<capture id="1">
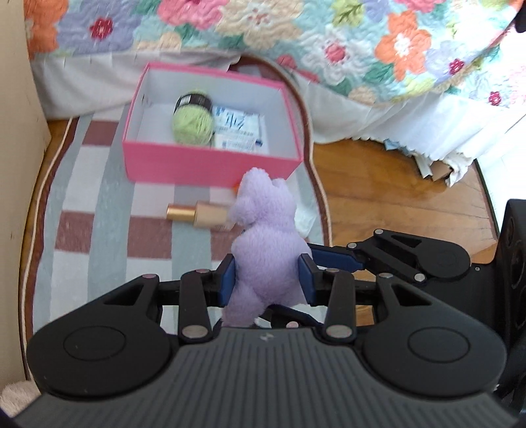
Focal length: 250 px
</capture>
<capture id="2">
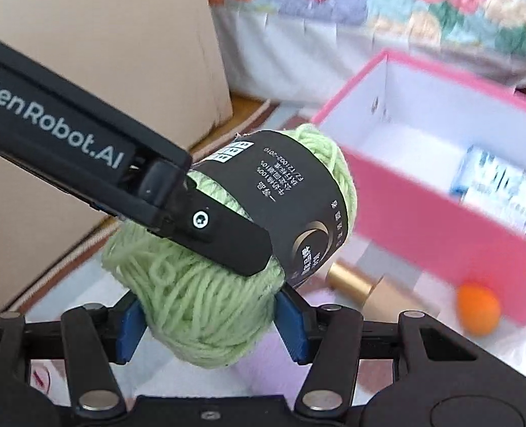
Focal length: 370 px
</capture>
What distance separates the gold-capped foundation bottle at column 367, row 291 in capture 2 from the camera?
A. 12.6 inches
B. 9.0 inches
A
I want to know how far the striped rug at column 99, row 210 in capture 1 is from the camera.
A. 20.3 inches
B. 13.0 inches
B
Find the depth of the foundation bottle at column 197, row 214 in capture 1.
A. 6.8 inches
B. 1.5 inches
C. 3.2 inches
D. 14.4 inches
D
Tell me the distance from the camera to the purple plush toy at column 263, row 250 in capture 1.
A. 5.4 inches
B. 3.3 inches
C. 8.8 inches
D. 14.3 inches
A
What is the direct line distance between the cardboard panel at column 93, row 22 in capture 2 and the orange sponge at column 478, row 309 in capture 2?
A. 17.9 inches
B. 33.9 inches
A
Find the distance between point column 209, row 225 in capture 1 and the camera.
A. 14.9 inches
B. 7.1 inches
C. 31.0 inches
A
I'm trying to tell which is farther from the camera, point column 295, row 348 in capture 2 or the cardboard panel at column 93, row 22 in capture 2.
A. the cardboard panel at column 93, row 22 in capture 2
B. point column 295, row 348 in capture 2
A
